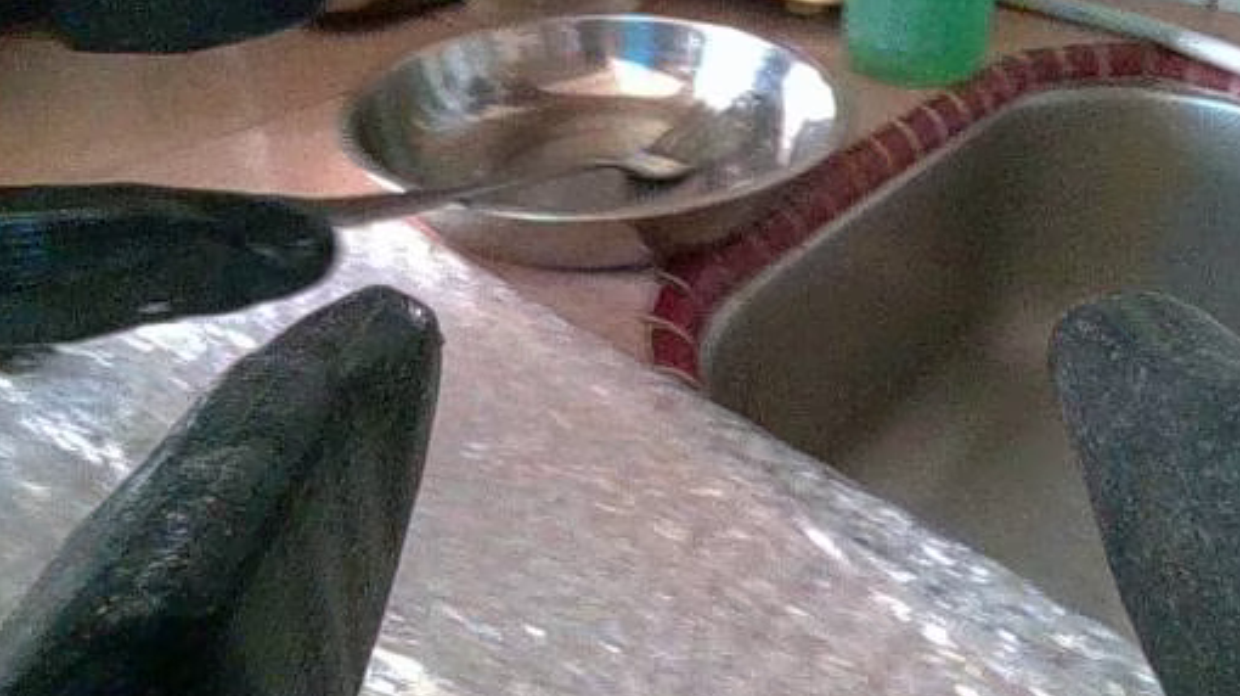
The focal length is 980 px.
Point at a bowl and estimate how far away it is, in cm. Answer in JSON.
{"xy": [562, 96], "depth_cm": 36.9}
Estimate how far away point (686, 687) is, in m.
0.15
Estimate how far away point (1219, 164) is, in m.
0.42
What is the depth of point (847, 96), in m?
0.39
